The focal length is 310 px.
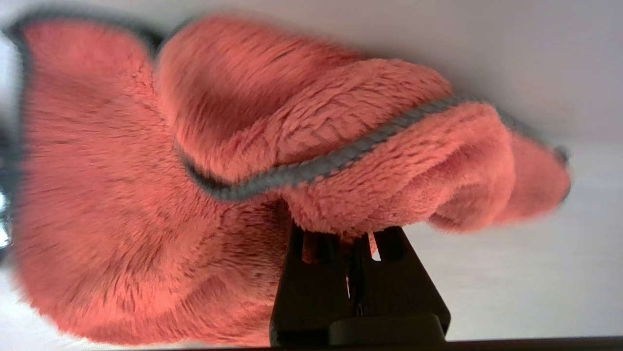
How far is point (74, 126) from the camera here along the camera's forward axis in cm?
12.8
